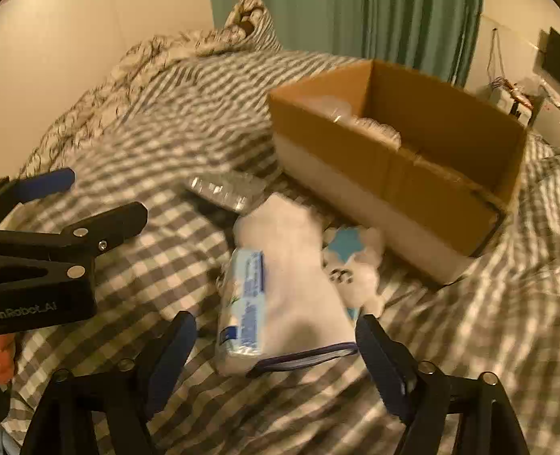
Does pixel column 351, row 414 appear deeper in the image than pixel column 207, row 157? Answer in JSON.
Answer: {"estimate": false}
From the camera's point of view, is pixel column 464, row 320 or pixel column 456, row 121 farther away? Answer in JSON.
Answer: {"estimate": "pixel column 456, row 121"}
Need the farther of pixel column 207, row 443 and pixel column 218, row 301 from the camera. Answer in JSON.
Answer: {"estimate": "pixel column 218, row 301"}
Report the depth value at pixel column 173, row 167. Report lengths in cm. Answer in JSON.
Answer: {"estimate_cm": 22.2}
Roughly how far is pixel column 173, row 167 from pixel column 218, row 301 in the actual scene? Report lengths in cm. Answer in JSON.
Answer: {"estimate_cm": 13.6}
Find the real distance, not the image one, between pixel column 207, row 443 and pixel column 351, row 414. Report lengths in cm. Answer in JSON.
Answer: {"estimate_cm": 9.3}
